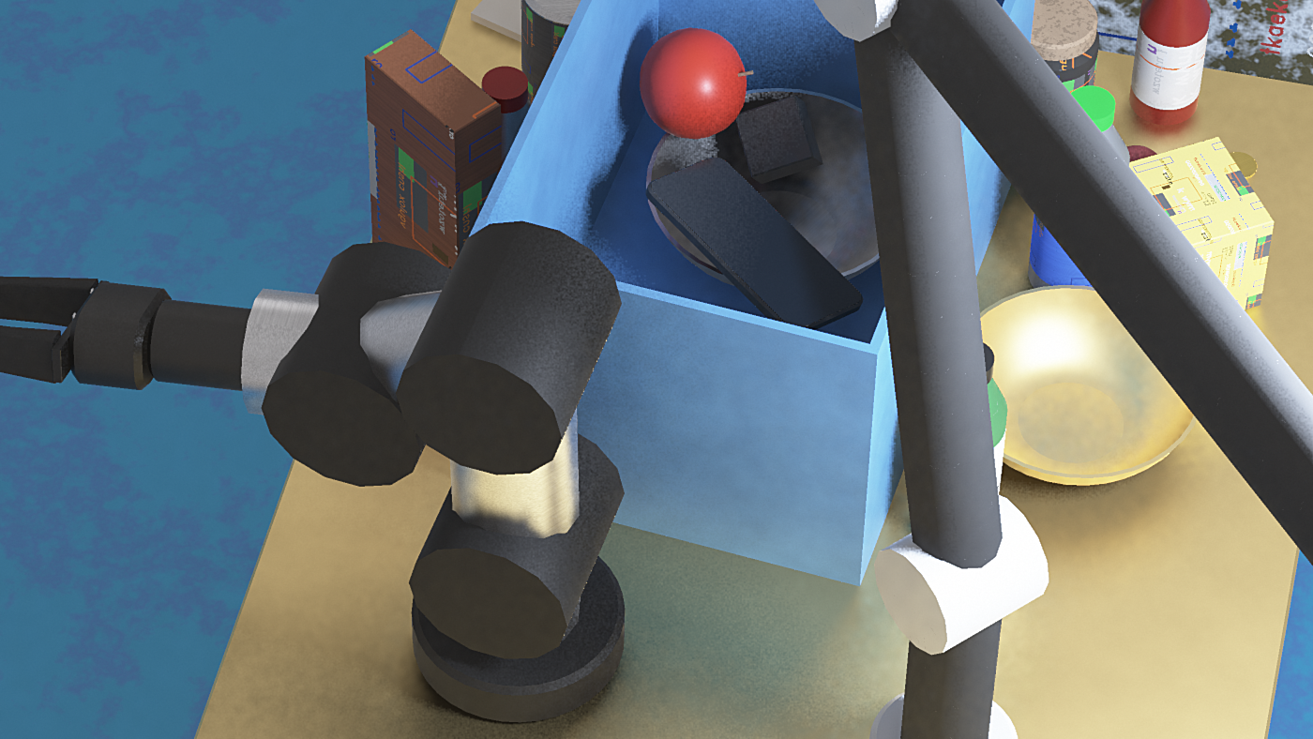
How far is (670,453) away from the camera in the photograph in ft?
9.72

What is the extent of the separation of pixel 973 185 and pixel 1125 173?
0.63 meters

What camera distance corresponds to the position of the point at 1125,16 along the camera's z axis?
3.74 m

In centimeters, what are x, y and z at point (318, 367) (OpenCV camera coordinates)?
(-19.7, -0.1, 280.1)

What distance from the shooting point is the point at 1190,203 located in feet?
10.19

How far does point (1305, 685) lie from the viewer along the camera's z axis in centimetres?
400.4

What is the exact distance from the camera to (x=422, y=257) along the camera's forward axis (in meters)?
2.86

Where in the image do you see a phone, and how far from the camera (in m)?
(753, 245), 3.085 m

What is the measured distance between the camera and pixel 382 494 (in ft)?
9.98

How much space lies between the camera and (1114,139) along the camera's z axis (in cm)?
307.0

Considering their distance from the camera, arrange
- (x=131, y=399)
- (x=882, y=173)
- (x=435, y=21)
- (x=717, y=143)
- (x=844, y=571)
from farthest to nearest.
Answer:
(x=435, y=21) > (x=131, y=399) > (x=717, y=143) > (x=844, y=571) > (x=882, y=173)

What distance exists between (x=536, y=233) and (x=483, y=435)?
0.395ft

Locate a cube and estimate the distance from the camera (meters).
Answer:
(777,140), 3.164 meters

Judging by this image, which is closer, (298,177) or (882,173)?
(882,173)

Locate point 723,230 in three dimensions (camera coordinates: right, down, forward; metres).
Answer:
(0.043, -0.090, 3.086)

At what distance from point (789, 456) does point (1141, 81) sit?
475 millimetres

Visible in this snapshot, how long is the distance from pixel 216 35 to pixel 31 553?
635 millimetres

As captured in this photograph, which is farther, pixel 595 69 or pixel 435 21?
pixel 435 21

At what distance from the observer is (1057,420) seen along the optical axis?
308.7 centimetres
